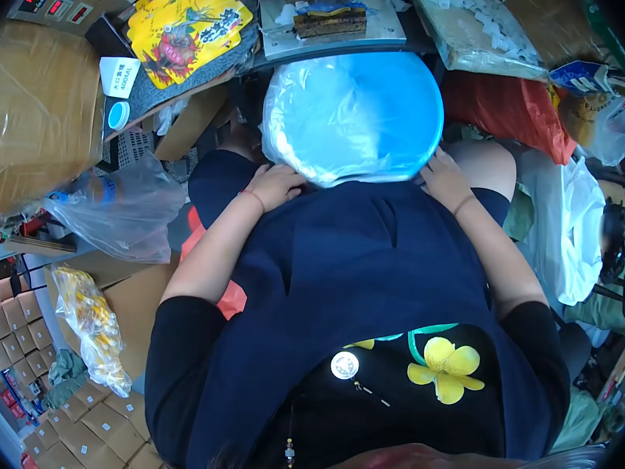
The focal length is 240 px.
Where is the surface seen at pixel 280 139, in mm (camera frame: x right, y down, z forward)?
(-66, -197, 472)

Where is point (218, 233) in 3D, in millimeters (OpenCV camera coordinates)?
(-157, -2, 384)

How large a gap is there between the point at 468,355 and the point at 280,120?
0.50 meters

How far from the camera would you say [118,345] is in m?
0.63

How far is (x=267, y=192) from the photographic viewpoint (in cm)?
44.6

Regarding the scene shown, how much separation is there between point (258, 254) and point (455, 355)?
1.050 feet

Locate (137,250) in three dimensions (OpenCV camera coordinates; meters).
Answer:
(-0.565, 0.052, 0.631)

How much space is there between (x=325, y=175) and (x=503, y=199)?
0.42 meters

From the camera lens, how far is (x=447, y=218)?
0.38m

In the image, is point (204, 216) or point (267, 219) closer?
point (267, 219)

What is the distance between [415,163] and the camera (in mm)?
451

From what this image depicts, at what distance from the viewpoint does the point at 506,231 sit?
0.71m

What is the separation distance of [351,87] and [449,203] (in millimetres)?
463

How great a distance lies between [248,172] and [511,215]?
36.18 inches

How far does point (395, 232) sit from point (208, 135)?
3.107ft

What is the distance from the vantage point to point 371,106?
60.3cm

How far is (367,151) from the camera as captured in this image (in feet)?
2.37

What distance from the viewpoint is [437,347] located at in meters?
0.19

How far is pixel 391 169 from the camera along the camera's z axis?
1.518ft
